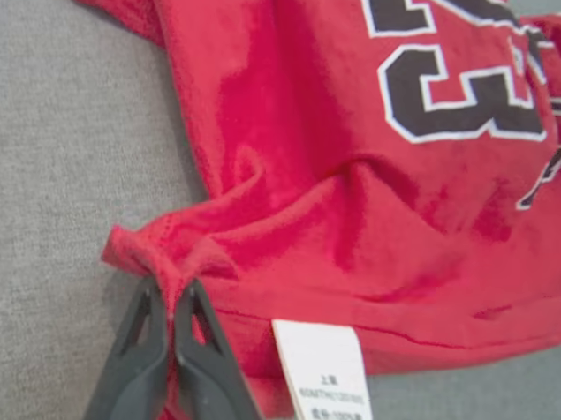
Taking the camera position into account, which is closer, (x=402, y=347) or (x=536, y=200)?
(x=402, y=347)

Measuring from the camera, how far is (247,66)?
209 millimetres

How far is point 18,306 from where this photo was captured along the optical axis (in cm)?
13.7

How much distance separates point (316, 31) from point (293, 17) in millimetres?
16

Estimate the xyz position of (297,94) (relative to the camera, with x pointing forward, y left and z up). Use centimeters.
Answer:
(21.1, -0.6, 5.2)

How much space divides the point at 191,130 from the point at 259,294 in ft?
0.27

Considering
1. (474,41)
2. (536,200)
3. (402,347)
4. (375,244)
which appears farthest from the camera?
(536,200)

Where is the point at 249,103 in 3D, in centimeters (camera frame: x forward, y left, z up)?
(20.5, 1.5, 4.8)

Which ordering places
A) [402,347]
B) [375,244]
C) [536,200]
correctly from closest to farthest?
[402,347], [375,244], [536,200]

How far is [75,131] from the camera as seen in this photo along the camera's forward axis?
178 mm

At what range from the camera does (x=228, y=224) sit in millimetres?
167

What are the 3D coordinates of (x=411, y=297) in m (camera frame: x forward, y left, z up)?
(0.189, -0.052, -0.036)

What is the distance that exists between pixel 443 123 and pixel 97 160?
14.3 centimetres

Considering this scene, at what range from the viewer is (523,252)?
9.60 inches

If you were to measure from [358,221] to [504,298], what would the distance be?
91 millimetres

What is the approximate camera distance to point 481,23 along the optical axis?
0.21 m

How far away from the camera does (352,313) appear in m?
0.15

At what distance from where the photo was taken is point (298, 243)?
174 millimetres

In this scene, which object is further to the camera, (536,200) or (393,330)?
(536,200)

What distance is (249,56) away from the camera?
0.21 metres

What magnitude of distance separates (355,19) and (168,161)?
0.10 m

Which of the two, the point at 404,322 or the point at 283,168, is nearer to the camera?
the point at 404,322

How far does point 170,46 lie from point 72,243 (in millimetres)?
98
